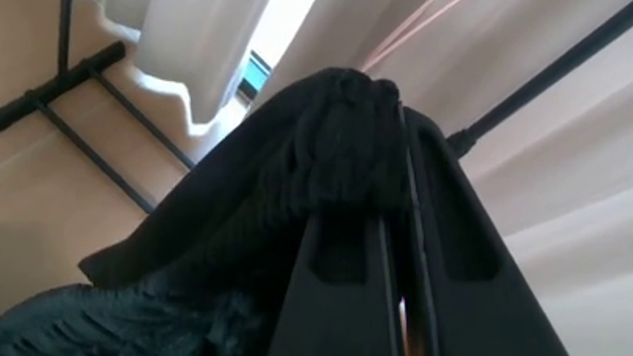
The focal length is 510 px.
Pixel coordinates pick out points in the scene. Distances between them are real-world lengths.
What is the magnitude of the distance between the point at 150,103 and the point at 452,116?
88.3 centimetres

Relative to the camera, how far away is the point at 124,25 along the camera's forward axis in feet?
4.75

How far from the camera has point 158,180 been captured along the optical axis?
135.8 centimetres

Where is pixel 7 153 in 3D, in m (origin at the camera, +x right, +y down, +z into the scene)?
(-0.727, -0.059, 1.242)

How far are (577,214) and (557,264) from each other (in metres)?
0.17

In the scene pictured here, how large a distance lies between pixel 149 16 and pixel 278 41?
35.1 centimetres

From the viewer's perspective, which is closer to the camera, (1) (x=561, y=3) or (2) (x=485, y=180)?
(1) (x=561, y=3)

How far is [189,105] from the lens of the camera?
1.46 meters

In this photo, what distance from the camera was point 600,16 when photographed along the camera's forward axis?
2.068 feet

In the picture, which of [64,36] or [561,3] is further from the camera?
[64,36]

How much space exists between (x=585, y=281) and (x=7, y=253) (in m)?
1.21

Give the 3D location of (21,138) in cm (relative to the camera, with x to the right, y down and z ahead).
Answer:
(-71.0, -9.8, 126.8)

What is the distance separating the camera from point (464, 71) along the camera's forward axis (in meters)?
0.86

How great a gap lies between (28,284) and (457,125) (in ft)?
3.16

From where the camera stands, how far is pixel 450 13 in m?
0.77

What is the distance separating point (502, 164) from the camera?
0.98 m

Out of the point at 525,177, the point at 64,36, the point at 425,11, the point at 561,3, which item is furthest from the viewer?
the point at 64,36

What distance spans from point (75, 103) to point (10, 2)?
0.35 metres

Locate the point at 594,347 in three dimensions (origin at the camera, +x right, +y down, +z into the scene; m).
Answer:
(0.593, 0.360, 1.065)

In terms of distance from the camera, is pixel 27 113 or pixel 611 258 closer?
pixel 611 258

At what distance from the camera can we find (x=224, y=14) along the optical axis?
1.16m

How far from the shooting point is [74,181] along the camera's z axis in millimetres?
1277

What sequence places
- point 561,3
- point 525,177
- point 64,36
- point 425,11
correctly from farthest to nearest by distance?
1. point 64,36
2. point 525,177
3. point 425,11
4. point 561,3
